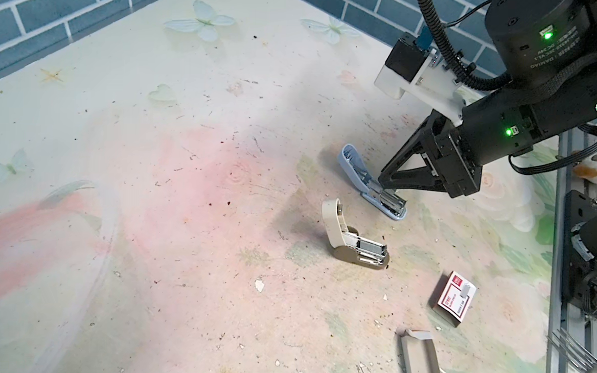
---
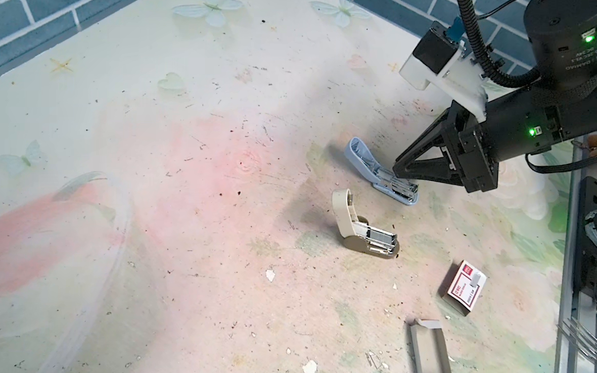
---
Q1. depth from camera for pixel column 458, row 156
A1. 0.336 meters

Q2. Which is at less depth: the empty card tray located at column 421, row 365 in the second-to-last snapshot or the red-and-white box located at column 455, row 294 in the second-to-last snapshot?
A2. the empty card tray

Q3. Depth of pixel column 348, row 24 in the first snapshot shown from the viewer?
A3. 0.711 meters

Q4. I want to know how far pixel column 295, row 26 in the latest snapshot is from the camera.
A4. 0.612 meters

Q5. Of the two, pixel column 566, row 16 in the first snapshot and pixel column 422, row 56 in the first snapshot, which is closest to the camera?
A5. pixel column 566, row 16 in the first snapshot

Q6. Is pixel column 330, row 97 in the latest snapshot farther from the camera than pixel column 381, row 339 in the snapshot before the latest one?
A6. yes

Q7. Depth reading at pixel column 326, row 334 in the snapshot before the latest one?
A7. 0.326 meters

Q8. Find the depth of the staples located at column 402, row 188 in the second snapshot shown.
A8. 0.425 meters

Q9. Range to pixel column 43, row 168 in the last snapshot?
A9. 0.365 meters

